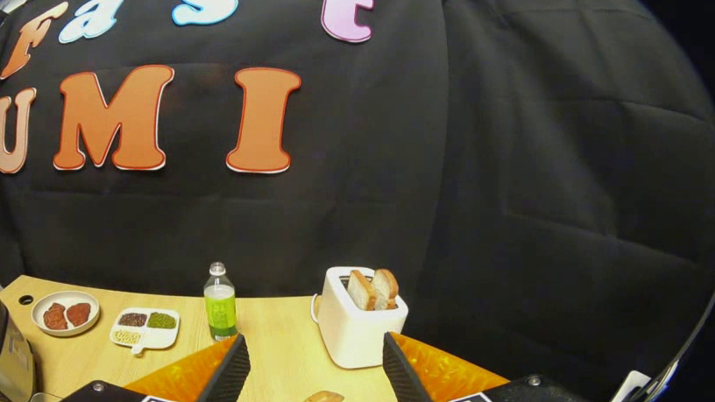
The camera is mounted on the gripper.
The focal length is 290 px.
The Euclidean distance from the surface at (306, 18) to the surface at (272, 47) measures 5.7 inches.
The surface at (277, 252) is at a depth of 27.5 inches.
The z-distance from the camera to the surface at (258, 277) is 27.3 inches.
The surface at (399, 113) appears at a camera distance of 29.7 inches.
From the lens, the surface at (297, 134) is about 25.8 inches away.
